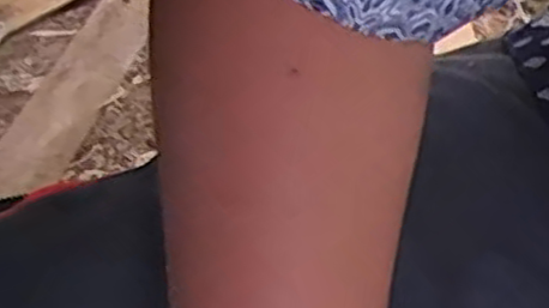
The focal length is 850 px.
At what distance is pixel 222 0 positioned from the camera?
0.23 m

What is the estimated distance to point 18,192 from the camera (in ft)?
1.91

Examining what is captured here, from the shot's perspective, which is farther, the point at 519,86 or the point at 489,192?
the point at 519,86

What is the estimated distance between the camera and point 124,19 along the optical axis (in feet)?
2.35

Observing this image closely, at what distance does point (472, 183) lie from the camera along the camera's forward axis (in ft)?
0.99

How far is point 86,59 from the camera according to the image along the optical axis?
0.68 meters

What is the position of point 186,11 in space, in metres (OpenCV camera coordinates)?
(-0.025, -0.040, 0.241)

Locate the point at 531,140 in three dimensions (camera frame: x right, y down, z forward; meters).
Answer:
(0.094, -0.005, 0.311)

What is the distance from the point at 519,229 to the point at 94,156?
1.305 ft

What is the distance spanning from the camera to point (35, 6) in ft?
2.46

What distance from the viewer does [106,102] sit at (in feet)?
2.15

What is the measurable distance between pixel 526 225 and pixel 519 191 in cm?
1.3

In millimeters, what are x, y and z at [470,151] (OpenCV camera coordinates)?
(72, -1, 312)

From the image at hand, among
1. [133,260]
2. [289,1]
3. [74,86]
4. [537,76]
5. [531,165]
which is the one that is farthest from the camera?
[74,86]

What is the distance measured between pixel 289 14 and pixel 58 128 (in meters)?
0.43

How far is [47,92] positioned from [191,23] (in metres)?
0.46

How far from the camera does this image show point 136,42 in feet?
2.28

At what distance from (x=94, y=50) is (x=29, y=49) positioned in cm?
6.2

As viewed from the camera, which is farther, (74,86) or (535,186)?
(74,86)

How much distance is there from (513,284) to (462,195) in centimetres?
3.6

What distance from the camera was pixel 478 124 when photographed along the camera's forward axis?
0.32 metres

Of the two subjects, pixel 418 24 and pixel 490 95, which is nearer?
pixel 418 24

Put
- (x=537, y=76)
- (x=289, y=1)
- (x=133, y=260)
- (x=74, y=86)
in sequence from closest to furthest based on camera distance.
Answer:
(x=289, y=1)
(x=133, y=260)
(x=537, y=76)
(x=74, y=86)
